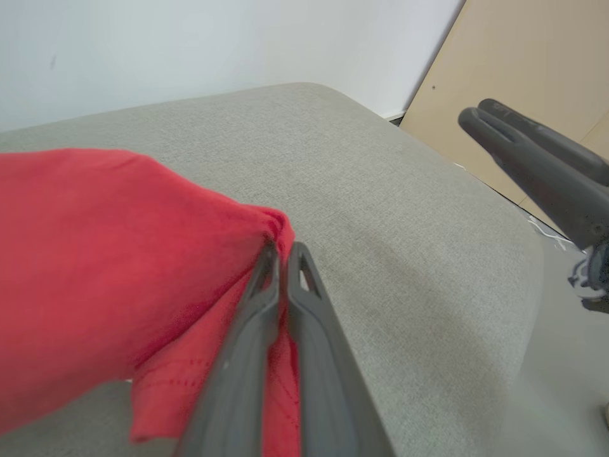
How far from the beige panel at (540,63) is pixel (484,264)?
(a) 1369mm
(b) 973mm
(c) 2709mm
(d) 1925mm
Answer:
b
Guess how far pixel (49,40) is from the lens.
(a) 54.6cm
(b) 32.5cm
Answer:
b
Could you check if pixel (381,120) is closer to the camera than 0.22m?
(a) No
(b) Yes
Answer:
a
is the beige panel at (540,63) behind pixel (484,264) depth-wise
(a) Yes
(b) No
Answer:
a
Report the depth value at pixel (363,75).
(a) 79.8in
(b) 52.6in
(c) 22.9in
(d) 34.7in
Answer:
d
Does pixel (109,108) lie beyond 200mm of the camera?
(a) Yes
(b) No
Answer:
a
